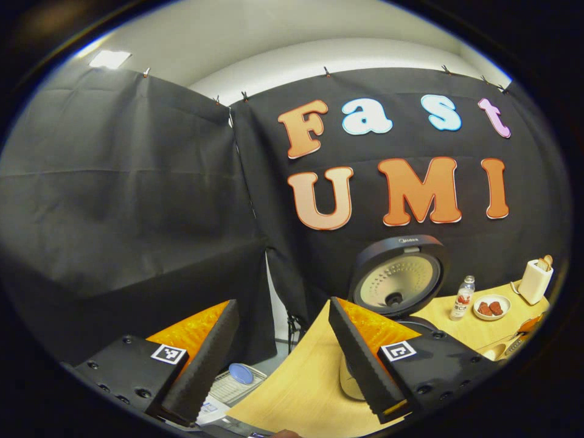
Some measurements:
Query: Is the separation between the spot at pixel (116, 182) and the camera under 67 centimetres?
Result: yes
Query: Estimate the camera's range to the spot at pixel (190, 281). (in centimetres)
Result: The camera is 60.2 centimetres from the spot at pixel (190, 281).
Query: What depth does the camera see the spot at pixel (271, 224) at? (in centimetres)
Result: About 111.2 centimetres.
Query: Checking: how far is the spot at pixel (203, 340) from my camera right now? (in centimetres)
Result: Looks like 7.9 centimetres.
